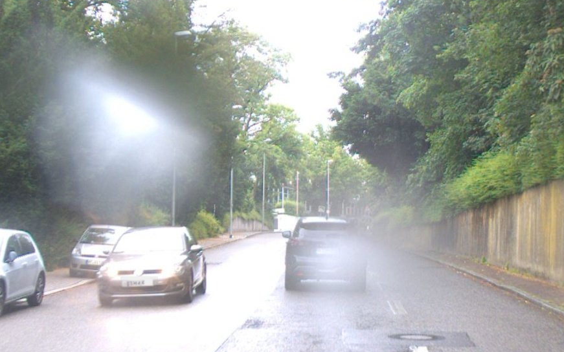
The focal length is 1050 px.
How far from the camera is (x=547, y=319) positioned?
55.3 ft

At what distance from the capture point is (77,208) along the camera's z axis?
37252 mm

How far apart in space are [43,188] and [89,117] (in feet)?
10.5

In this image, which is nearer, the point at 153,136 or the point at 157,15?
the point at 153,136

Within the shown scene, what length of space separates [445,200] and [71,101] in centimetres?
2017

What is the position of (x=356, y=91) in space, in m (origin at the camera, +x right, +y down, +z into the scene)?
(4.09, -4.40, 57.43)

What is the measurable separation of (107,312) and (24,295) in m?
2.49

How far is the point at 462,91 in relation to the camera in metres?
42.0

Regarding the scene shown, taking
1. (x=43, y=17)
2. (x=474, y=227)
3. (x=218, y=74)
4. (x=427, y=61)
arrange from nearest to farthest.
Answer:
(x=43, y=17) → (x=474, y=227) → (x=427, y=61) → (x=218, y=74)

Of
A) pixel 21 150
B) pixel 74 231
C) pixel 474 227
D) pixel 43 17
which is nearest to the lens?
pixel 21 150

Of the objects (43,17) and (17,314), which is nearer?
(17,314)

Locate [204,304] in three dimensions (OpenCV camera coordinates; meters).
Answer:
(-1.41, 2.24, 19.03)

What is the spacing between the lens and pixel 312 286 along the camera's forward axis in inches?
916

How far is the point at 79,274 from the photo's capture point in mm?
29639

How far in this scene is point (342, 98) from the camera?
193 feet

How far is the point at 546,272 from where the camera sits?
26.4m

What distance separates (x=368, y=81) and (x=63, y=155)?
1165 inches

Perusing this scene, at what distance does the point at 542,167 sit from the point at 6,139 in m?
14.6

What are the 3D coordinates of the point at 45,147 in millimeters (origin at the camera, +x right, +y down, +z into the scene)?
(-6799, -775, 30416)

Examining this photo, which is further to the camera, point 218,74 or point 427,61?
point 218,74

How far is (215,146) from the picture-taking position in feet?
229

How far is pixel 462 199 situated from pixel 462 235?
2.08 m

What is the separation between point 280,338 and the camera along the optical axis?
13.5 meters
